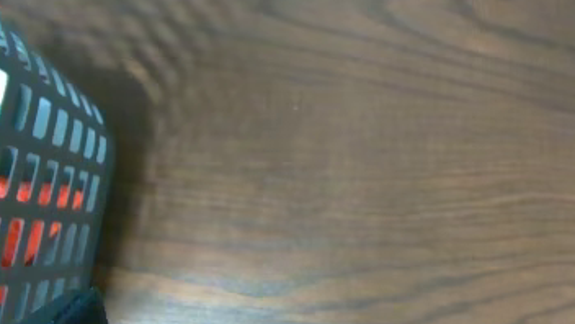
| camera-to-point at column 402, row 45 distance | 451 millimetres |
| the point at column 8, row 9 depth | 508 millimetres |
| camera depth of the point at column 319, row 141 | 446 millimetres |
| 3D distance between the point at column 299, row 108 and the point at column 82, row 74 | 193 millimetres |
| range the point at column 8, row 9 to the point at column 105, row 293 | 271 millimetres |
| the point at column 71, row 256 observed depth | 392 millimetres |
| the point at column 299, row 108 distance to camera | 453 millimetres |
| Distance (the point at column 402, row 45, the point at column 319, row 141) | 112 millimetres |
